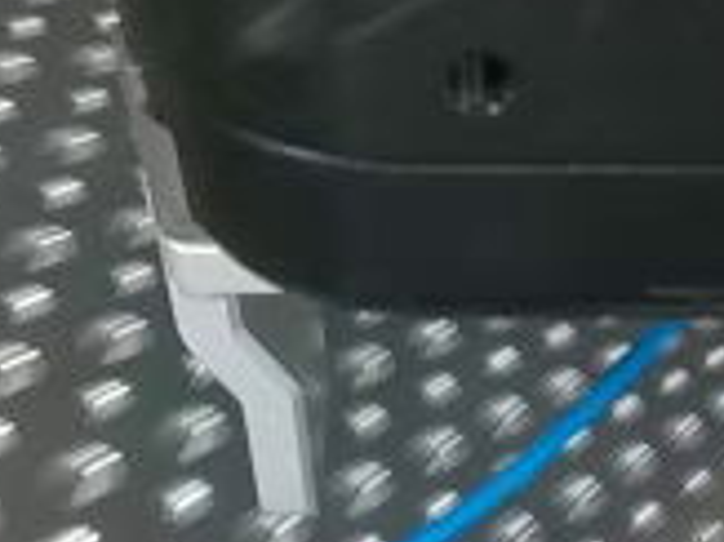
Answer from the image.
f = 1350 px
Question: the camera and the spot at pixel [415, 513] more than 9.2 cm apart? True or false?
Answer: true

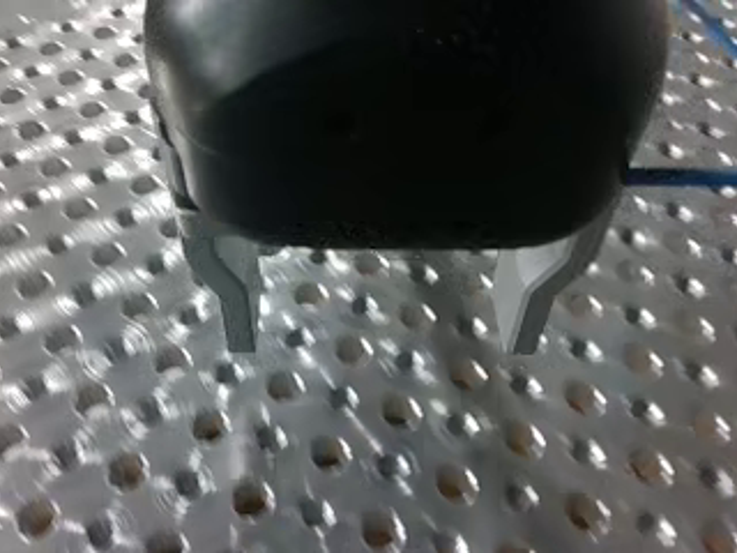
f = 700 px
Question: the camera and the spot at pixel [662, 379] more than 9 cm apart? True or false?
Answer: true

